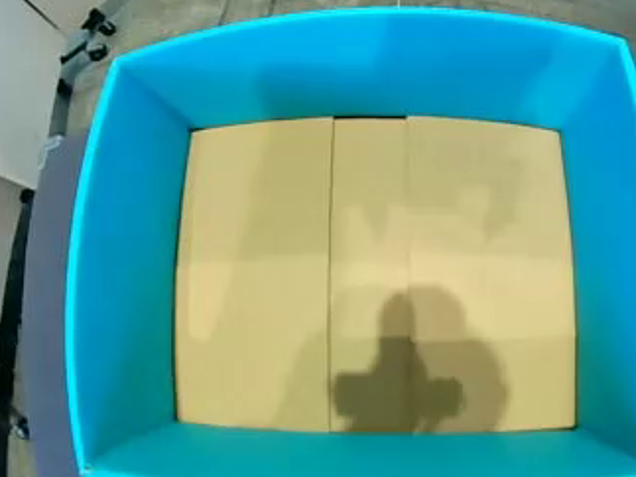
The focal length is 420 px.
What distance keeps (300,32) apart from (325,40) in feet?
0.064

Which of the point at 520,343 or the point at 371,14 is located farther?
the point at 520,343

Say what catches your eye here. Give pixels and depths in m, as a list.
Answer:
- flat cardboard floor (371, 271): 0.342 m

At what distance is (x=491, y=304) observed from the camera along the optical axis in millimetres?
317

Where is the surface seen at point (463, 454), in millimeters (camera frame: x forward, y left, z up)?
(238, -95, -142)

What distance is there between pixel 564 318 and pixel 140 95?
15.81 inches

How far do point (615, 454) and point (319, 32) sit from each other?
1.144 ft

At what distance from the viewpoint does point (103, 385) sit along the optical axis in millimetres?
252

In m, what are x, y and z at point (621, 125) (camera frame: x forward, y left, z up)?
(0.226, -0.198, 0.092)

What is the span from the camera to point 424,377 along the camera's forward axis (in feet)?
1.027

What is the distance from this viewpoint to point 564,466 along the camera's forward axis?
19.0 cm

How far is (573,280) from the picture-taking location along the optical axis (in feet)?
1.015

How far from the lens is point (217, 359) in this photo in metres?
0.349

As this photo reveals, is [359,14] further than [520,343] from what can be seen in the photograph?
No

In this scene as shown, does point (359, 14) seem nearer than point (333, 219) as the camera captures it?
Yes

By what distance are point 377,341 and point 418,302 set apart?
0.047 meters

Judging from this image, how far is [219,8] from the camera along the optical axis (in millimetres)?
1505

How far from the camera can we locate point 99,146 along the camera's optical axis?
268mm
